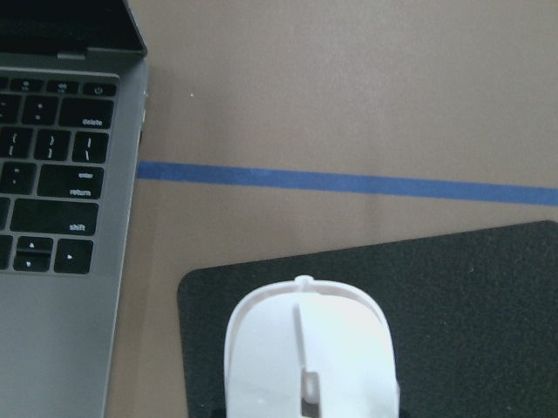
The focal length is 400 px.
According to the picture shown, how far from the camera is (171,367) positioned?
19.6 cm

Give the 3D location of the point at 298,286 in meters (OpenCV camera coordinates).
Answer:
(0.008, 0.031, 0.164)

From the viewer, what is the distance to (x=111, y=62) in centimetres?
21.6

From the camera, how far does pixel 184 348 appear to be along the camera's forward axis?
0.648 ft

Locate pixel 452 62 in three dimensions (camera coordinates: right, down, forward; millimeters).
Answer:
(100, -86, 233)

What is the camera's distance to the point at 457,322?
0.672ft

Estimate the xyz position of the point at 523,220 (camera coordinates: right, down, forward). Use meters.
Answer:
(0.132, 0.005, 0.217)

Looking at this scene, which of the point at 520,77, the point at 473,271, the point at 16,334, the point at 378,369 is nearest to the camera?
the point at 378,369

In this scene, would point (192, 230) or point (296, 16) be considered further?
point (296, 16)

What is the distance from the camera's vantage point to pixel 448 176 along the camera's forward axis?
220 millimetres

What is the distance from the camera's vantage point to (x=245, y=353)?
0.140 metres

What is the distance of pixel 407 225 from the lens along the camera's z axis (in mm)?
214

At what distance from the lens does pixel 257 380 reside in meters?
0.137

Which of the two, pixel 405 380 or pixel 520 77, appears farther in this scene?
pixel 520 77

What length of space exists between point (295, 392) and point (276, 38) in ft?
0.610

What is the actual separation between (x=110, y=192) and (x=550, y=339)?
23.5 centimetres

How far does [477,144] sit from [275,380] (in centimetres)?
17.0

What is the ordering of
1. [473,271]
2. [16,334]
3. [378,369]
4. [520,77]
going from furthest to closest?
[520,77] → [473,271] → [16,334] → [378,369]

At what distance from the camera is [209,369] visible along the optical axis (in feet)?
0.644

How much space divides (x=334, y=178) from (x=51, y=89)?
6.16 inches

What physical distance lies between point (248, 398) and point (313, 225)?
0.322ft

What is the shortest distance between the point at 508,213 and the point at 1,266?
259 mm
